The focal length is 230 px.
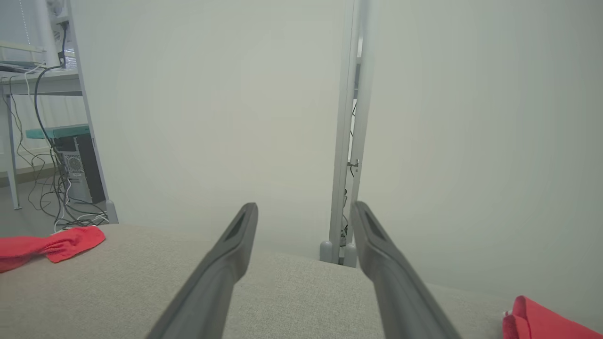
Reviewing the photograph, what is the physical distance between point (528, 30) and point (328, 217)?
61.3 cm

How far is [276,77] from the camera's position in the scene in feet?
2.060

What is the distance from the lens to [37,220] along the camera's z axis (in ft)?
4.335

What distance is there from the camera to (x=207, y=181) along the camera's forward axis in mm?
800

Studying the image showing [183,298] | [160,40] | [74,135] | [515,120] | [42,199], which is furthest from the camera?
[42,199]

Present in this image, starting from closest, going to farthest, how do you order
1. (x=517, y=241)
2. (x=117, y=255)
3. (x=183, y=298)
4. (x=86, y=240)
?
(x=183, y=298)
(x=117, y=255)
(x=86, y=240)
(x=517, y=241)

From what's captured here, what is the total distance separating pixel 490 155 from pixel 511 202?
0.127 meters

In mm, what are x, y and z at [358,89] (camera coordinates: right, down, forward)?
(144, -248, 581)

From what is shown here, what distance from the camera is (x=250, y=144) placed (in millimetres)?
708

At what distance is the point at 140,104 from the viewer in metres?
0.796

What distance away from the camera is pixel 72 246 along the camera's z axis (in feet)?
1.322

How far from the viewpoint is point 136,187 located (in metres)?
0.924

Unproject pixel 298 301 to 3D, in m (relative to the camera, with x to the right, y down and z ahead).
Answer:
(-0.003, 0.153, 0.314)

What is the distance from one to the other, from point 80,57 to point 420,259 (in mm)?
1350

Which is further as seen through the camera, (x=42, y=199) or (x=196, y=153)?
(x=42, y=199)

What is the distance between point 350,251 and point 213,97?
0.626 metres

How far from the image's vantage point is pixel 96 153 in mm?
937

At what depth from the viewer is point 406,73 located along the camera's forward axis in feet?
1.758

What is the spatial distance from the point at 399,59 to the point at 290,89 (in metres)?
0.274

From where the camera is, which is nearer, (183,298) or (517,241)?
(183,298)

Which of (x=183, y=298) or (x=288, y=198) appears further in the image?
(x=288, y=198)

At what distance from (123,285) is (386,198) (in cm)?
59.0

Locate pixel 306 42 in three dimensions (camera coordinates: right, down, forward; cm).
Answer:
(1.3, -36.8, 57.9)
